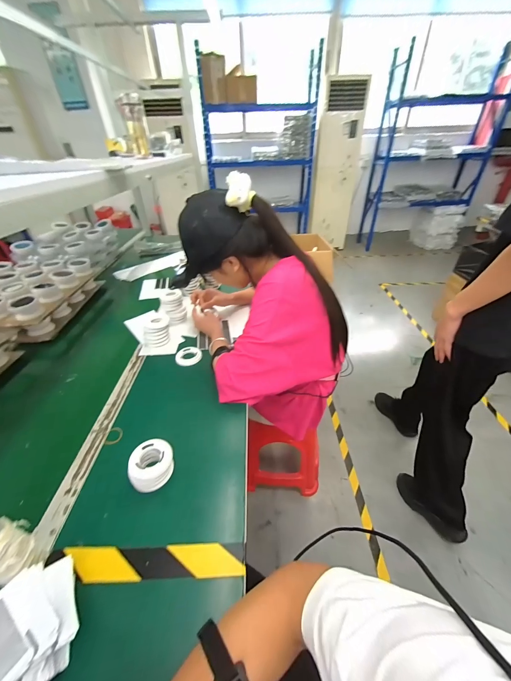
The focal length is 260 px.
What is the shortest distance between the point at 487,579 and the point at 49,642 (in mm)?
1366

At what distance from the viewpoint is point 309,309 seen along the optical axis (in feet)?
2.059

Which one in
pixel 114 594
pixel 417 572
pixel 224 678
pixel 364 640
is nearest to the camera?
pixel 364 640

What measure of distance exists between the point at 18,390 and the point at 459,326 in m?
1.246

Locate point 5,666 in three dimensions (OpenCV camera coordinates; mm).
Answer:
(-263, 343, 275)

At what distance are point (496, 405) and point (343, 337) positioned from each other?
1412mm

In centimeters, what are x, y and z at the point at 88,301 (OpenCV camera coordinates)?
(-69.5, -16.5, 109.0)

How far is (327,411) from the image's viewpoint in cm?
148.2

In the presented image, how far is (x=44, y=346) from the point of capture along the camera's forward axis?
857 mm

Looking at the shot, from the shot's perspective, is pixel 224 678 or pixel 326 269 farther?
pixel 326 269

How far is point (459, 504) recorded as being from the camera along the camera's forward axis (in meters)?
0.935

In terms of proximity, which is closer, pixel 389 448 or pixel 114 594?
pixel 114 594

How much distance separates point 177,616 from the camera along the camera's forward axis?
0.454m

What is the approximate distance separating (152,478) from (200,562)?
0.151 metres

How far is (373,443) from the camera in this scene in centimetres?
142.8

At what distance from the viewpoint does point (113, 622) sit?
0.392 meters

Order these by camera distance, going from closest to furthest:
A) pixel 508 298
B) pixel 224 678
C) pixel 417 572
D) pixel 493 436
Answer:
pixel 224 678 < pixel 508 298 < pixel 417 572 < pixel 493 436

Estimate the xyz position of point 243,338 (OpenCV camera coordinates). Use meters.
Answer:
(-0.028, -0.005, 0.596)

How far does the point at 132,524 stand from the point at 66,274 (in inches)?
36.02

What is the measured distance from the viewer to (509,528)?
39.91 inches

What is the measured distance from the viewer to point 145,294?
1113mm

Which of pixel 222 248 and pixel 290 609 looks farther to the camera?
pixel 222 248

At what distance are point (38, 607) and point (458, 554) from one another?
1348 millimetres
